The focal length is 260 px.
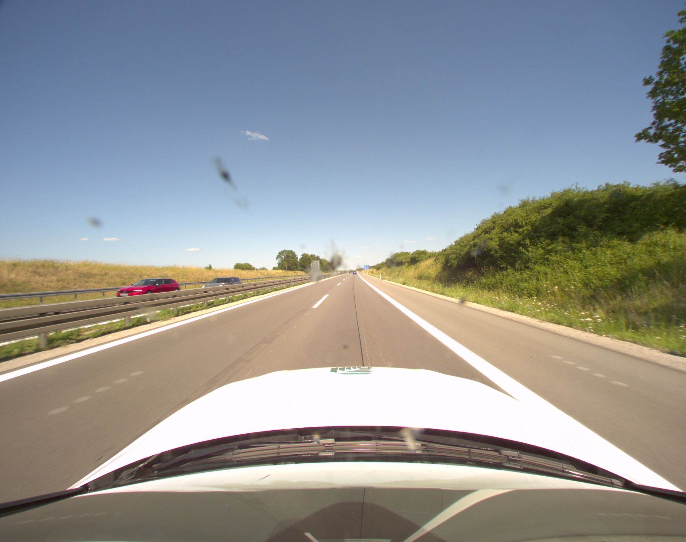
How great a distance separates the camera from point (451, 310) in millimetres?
9645

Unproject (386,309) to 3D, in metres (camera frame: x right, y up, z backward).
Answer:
(1.53, -1.57, -10.14)

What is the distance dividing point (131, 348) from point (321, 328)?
4087mm

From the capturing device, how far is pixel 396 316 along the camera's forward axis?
8642 millimetres

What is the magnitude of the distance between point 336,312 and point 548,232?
11980 mm

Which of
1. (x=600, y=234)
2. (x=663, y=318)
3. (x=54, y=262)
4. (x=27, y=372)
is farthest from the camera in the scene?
(x=54, y=262)

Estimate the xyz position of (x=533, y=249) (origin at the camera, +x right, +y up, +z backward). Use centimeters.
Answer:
(969, 102, -1339)

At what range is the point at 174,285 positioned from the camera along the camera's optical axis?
19936 millimetres

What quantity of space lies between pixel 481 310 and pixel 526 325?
2.63 m

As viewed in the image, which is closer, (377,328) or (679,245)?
(377,328)

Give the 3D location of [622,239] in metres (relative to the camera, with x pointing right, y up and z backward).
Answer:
(11.20, 1.21, -10.47)

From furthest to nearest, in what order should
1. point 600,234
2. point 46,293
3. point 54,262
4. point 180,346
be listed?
point 54,262, point 46,293, point 600,234, point 180,346

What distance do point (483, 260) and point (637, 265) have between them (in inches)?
346

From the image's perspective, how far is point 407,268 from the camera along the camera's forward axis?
1805 inches

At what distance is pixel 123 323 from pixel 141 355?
4295mm

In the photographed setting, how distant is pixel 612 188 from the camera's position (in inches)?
578

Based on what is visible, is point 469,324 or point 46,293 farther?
point 46,293

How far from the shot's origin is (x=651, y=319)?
22.0ft

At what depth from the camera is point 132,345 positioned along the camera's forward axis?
552cm

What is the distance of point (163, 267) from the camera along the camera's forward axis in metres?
39.5

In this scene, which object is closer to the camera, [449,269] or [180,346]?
[180,346]

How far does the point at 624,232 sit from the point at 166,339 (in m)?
17.4

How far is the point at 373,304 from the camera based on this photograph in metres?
11.9
